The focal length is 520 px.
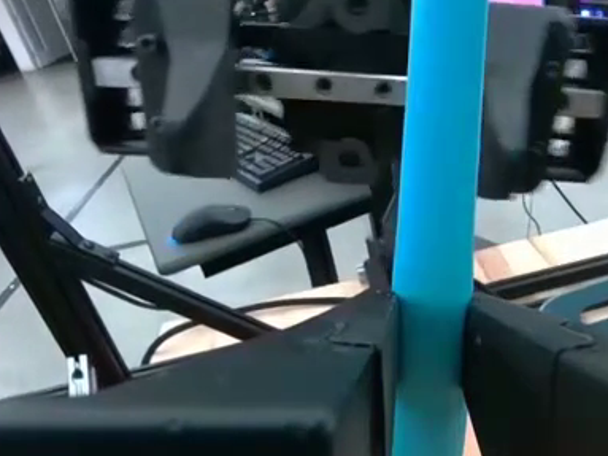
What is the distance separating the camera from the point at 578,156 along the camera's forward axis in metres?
0.175

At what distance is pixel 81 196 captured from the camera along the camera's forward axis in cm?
373.0

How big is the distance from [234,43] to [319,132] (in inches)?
1.74

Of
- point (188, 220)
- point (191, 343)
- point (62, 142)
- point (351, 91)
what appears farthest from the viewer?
point (62, 142)

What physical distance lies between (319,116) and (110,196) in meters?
3.701

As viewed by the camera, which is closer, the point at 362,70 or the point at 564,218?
the point at 362,70

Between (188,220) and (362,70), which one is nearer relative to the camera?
(362,70)

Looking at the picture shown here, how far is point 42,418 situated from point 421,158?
0.219 feet

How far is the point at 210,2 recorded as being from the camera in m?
0.154

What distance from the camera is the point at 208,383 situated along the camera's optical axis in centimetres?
4.9

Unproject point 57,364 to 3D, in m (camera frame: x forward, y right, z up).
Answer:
(2.296, -1.000, -0.564)

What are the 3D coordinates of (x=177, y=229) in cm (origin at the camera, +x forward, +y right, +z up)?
(83.8, -19.3, -0.2)

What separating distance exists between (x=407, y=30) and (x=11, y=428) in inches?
6.44

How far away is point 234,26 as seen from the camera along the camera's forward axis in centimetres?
16.1

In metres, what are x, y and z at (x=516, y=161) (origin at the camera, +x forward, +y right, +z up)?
(0.156, 0.068, 0.021)

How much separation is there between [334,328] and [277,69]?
0.391 feet

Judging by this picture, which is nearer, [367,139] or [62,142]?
[367,139]

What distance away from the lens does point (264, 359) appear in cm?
5.8

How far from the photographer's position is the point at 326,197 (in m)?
0.864

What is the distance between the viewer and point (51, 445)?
1.58 inches

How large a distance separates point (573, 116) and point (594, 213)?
8.135ft

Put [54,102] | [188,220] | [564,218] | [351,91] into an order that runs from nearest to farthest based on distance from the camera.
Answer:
[351,91] → [188,220] → [564,218] → [54,102]

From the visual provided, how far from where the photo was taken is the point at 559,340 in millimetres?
62
